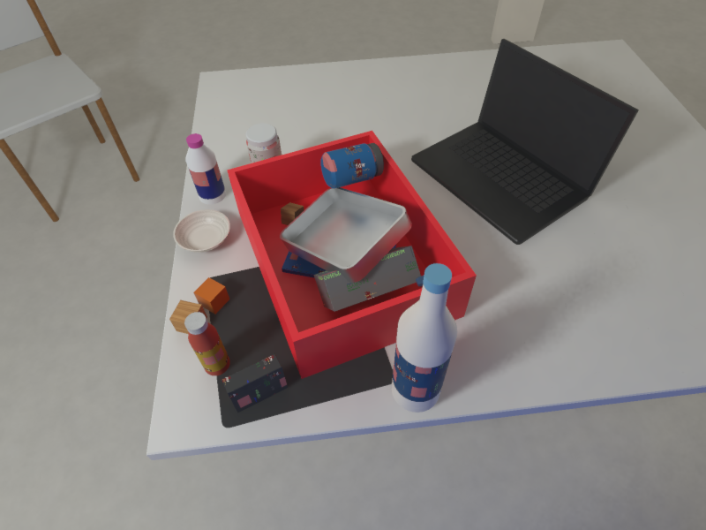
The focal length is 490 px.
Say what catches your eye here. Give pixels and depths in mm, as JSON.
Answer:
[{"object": "laptop", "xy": [529, 145], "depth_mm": 1093}, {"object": "tray", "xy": [346, 231], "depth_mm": 876}, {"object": "cube", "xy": [290, 213], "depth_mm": 953}, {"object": "bowl", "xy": [201, 230], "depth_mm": 992}]

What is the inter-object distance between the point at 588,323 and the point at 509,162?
414mm

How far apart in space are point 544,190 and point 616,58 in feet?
2.073

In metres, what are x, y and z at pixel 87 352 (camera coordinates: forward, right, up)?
(1.735, -0.936, -0.310)

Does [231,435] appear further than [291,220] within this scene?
No

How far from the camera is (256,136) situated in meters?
0.949

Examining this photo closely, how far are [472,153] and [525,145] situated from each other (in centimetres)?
11.8

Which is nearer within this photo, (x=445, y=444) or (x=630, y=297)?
(x=630, y=297)

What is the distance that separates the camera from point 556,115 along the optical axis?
100.9cm

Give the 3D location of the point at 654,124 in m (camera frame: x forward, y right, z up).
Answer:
(1.187, 0.727, 0.338)

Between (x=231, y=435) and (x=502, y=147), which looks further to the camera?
(x=502, y=147)

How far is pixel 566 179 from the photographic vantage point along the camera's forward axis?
1.054 metres

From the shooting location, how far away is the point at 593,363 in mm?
802

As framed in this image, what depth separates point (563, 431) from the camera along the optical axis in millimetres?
1535

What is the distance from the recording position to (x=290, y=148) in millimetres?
1154

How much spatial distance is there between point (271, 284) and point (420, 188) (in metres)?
0.452

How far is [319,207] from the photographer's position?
0.942 m

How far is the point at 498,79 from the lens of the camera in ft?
3.574
